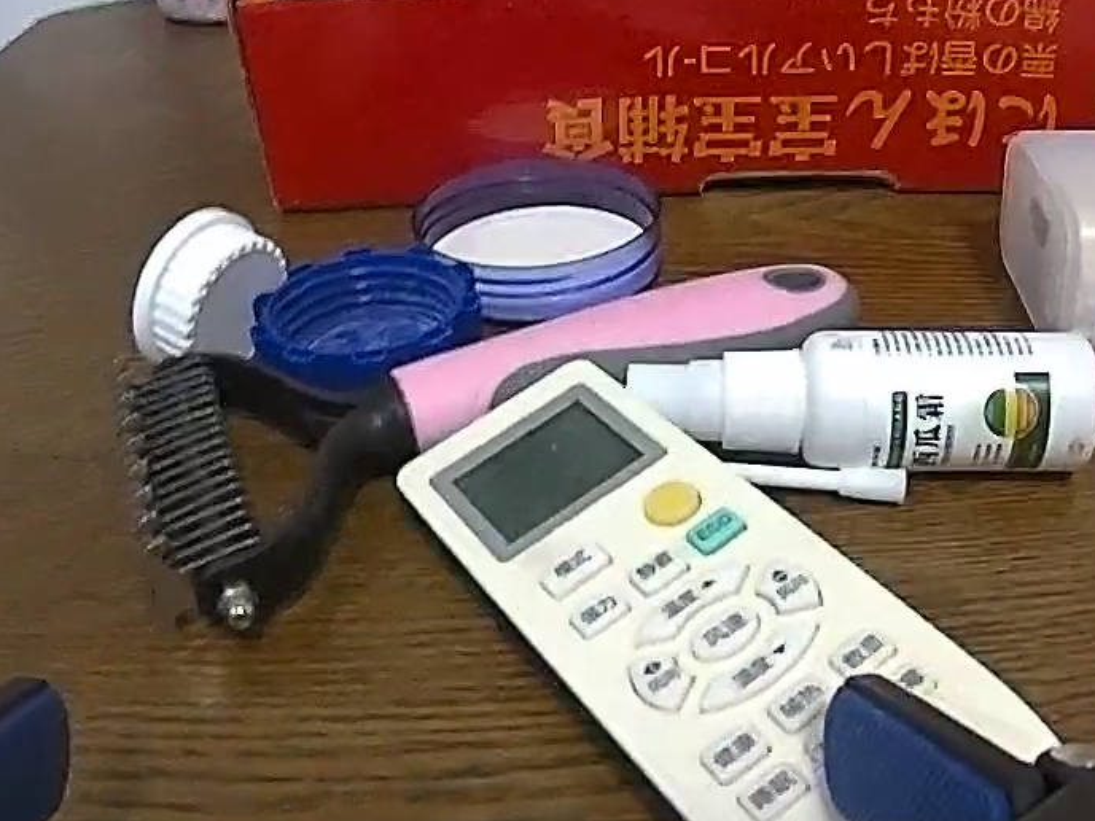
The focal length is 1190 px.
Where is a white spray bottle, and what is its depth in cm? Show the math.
Location: (919, 400)
Endpoints: (864, 331), (864, 470)
Apparent span = 470 - 331 = 139 px
Physical span ≈ 2.7 cm
Depth = focal length * physical span / apparent span = 1190 * 2.7 / 139 = 23.1 cm
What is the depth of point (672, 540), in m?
0.199
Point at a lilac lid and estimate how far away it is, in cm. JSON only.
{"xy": [537, 225], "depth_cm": 33.3}
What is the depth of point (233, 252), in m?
0.277
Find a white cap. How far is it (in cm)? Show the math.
Location: (202, 272)
Endpoints: (176, 357), (239, 214)
Apparent span = sqrt((239 - 176)^2 + (357 - 214)^2) = 156 px
Physical span ≈ 3.8 cm
Depth = focal length * physical span / apparent span = 1190 * 3.8 / 156 = 29.0 cm
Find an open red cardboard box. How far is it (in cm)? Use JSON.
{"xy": [759, 81], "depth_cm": 32.6}
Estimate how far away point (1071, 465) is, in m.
0.217
